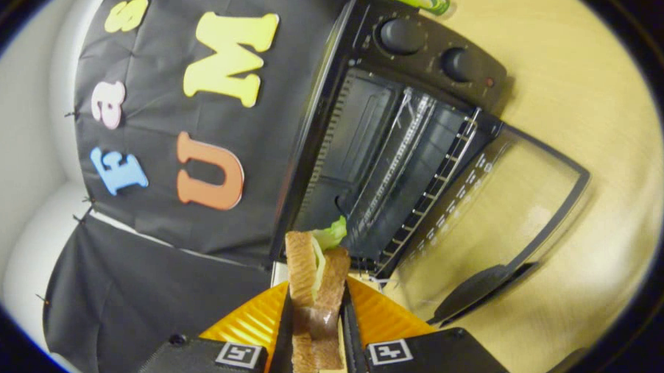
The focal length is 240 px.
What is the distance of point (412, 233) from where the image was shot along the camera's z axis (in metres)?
0.273

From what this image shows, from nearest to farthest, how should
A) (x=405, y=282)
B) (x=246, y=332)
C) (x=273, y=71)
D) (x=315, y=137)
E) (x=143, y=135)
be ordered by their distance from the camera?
(x=246, y=332), (x=315, y=137), (x=405, y=282), (x=273, y=71), (x=143, y=135)

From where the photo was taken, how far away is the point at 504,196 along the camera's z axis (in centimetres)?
19.3

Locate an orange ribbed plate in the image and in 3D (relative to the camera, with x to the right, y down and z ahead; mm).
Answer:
(246, 321), at (-36, 67, 84)

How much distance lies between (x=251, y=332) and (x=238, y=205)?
2.754 feet

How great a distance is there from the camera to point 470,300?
0.161 metres

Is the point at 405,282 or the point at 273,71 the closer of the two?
the point at 405,282

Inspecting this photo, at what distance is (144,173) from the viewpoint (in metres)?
0.820

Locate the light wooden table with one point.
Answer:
[576, 101]

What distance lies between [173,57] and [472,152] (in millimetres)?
917

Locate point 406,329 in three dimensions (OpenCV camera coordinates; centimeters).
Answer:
(3.1, 6.6, 7.8)

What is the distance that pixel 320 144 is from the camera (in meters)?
0.205

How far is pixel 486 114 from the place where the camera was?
0.598 feet

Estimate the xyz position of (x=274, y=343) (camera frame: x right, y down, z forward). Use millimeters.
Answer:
(-20, 67, 69)

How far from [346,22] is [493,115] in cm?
16.0

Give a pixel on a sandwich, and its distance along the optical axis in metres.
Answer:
(316, 296), 0.110 metres

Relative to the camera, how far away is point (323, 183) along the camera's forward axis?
1.483 ft

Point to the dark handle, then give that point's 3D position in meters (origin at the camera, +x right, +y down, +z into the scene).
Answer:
(473, 289), at (0.126, 0.102, 0.166)

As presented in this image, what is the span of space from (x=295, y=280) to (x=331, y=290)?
20 mm

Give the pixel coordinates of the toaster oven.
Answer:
[355,138]

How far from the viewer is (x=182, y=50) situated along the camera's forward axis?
0.571 m

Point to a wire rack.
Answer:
(429, 190)

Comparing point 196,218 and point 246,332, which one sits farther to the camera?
point 196,218
